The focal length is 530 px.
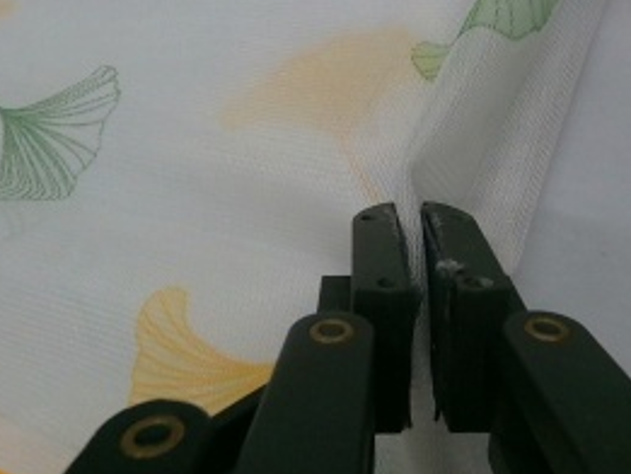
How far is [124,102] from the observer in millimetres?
179

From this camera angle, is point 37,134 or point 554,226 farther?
point 37,134

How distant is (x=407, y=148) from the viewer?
0.421ft

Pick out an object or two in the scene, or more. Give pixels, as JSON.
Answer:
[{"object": "mesh", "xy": [230, 124]}]

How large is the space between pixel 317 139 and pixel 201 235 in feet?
0.137

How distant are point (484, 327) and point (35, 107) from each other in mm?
172

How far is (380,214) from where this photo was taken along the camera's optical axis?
0.100 metres

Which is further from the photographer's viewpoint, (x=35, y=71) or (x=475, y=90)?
(x=35, y=71)

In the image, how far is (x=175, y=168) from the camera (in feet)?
0.543

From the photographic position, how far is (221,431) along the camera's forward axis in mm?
64

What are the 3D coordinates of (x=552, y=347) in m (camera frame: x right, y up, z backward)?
(0.030, -0.014, -0.064)

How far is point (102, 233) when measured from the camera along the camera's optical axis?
16.8 centimetres

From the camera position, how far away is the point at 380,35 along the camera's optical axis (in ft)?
0.515

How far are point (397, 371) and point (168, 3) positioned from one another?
0.157m

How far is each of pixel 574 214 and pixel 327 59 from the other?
0.087 meters

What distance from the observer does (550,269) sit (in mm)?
108

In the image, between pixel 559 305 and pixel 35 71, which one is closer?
pixel 559 305

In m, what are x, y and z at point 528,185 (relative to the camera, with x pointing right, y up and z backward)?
(0.050, 0.012, -0.117)
